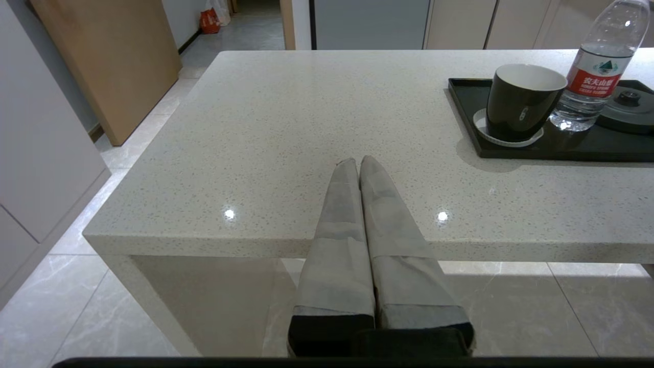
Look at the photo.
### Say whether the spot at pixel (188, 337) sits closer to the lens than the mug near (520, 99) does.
No

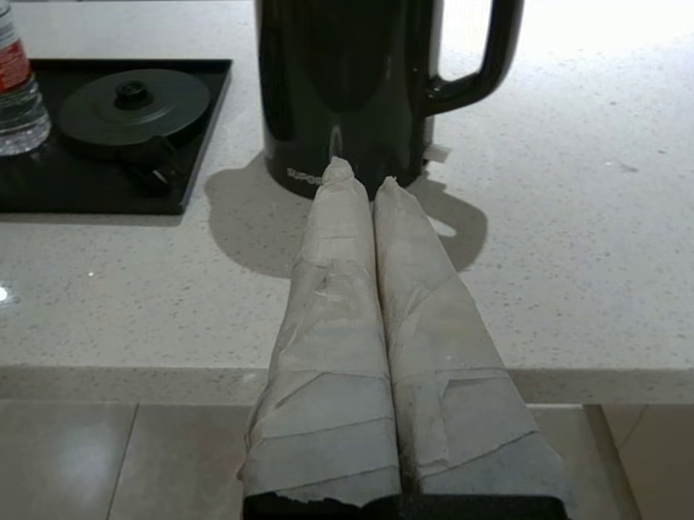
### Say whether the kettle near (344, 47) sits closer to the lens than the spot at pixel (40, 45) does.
Yes

